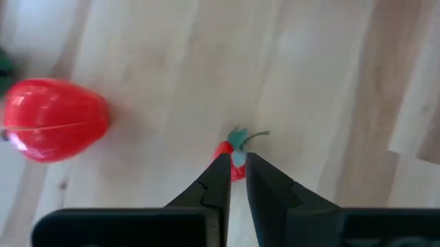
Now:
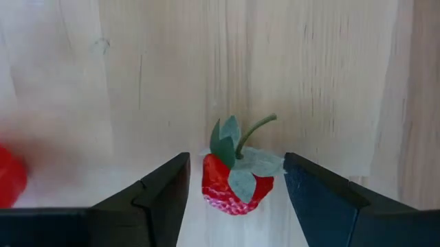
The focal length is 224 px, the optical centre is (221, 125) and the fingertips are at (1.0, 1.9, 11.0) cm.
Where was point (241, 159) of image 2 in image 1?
[242, 150]
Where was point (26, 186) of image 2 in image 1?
[106, 131]
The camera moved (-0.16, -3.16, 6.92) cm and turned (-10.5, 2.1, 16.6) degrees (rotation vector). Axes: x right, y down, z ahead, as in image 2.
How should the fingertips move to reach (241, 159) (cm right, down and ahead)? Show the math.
In image 1: (242, 150)
Lens distortion: small
Corrected for the turn = (242, 150) rotated by (10.5, -2.1, -16.6) degrees = (234, 104)
Disparity in y = 104 - 159 = -55 px
Pixels from centre = 104 - 125 = -21 px
Depth = (focal length * move down - pixels from centre * move ahead) / disparity = (224 * (-3.16) - (-21) * 6.92) / (-55) = (-707.84 - (-145.32)) / (-55) = -562.52 / (-55) = 10.2 cm
Right of the camera = (x - centre x) * depth / focal length = (241 - 221) * 10.2 / 224 = 0.9 cm
Down from the camera = (y - centre y) * depth / focal length = (159 - 125) * 10.2 / 224 = 1.5 cm
Offset = (right, down, depth) - fingertips = (0.9, 1.5, 10.2) - (1.0, 1.9, 11.0) = (-0.1, -0.4, -0.8) cm
Is that point where the fingertips would close? yes
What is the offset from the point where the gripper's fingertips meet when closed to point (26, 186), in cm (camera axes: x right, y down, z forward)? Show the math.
In image 1: (106, 131)
Lens distortion: small
Corrected for the turn = (106, 131) rotated by (10.5, -2.1, -16.6) degrees = (96, 125)
Disparity in x = 96 - 26 = 70 px
Pixels from centre = 96 - 221 = -125 px
Depth = (focal length * move right - pixels from centre * move ahead) / disparity = (224 * (-0.16) - (-125) * 6.92) / 70 = (-35.84 - (-865)) / 70 = 829.16 / 70 = 11.8 cm
Right of the camera ~ -10.5 cm
Down from the camera ~ 3.3 cm
Offset = (right, down, depth) - fingertips = (-10.5, 3.3, 11.8) - (1.0, 1.9, 11.0) = (-11.5, 1.4, 0.8) cm
Is that point where the fingertips would close? no
